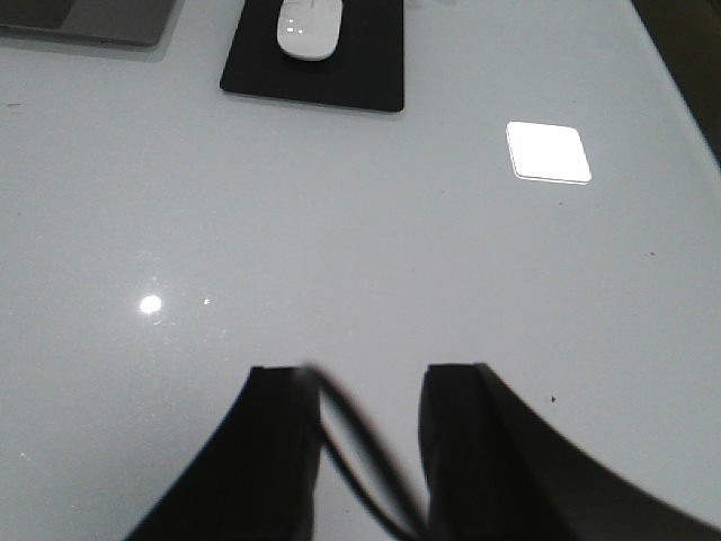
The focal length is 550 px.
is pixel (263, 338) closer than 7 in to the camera No
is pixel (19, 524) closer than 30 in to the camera Yes
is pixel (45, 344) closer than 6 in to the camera No
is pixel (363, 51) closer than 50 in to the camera Yes
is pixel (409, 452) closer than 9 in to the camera No
